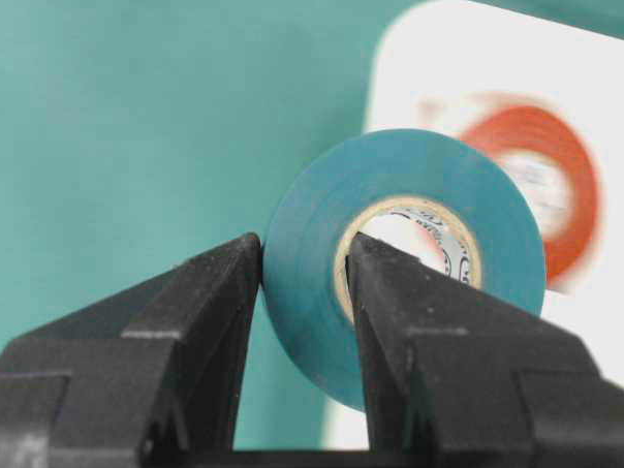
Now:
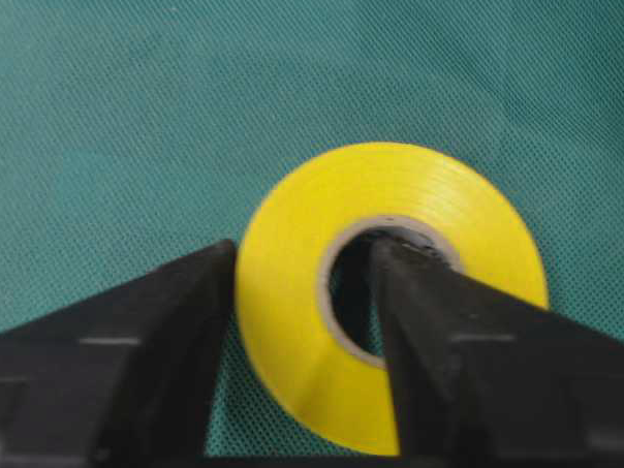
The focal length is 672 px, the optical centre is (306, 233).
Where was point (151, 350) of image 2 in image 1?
on the gripper
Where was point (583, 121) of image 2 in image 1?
out of view
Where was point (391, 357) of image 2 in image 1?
on the gripper
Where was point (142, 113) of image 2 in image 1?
out of view
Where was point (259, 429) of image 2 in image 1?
out of view
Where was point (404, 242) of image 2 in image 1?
moved
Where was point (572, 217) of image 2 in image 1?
out of view
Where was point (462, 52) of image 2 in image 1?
out of view
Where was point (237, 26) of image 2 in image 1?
out of view
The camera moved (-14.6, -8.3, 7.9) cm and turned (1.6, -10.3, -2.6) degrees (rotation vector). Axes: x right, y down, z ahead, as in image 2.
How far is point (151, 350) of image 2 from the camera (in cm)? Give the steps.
In image 1: it moves with the camera, so can't triangulate
Depth ~ 9.7 cm
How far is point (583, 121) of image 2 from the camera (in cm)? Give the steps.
In image 1: out of view, so can't triangulate
Depth ~ 18.4 cm
